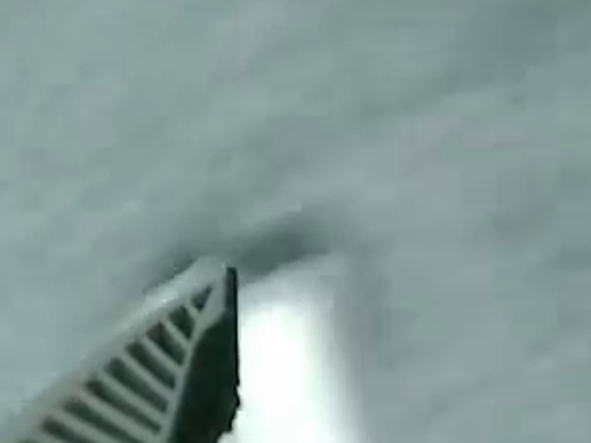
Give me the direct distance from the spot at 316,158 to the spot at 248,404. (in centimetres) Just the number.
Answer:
7.0
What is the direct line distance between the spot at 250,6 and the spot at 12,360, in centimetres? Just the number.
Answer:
12.0
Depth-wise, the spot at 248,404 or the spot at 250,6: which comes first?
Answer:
spot at 250,6
